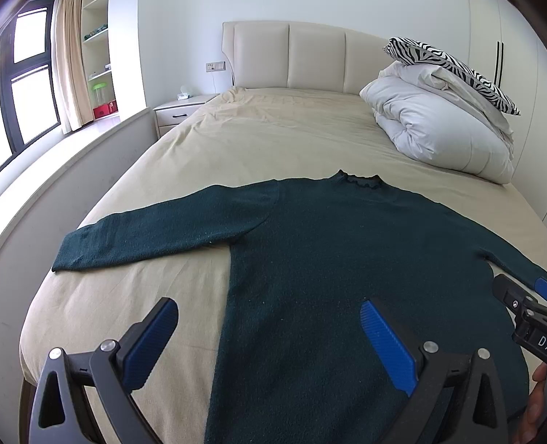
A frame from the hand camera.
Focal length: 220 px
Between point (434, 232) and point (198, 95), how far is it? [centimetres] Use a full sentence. The 3D distance between point (198, 95) and point (434, 232) comes to 205.8 centimetres.
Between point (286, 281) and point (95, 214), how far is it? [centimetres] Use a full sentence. The 3D distance between point (95, 214) and point (286, 281) comes to 39.7 centimetres.
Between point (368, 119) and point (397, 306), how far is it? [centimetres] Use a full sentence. The 3D distance between point (397, 306) and point (368, 119) comes to 101.5 centimetres.
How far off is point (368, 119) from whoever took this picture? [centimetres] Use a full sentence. The depth of point (368, 119) is 96.9 centimetres.
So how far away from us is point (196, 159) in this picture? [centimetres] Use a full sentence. Along the camera's viewing axis, point (196, 159) is 51.2 centimetres out.
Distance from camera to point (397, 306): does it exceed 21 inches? no
